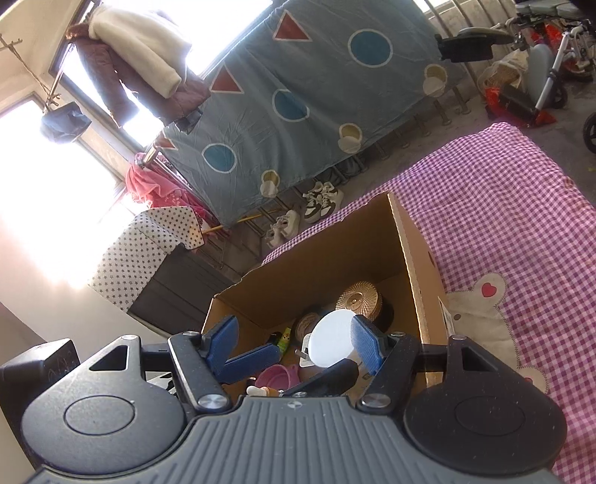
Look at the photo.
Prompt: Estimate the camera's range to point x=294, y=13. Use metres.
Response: 1.01

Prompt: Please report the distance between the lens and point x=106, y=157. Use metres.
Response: 1.74

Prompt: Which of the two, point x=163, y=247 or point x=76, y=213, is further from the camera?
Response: point x=76, y=213

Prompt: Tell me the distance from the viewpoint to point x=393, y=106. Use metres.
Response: 1.26

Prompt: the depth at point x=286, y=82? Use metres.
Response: 1.27

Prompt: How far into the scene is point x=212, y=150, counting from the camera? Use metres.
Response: 1.57

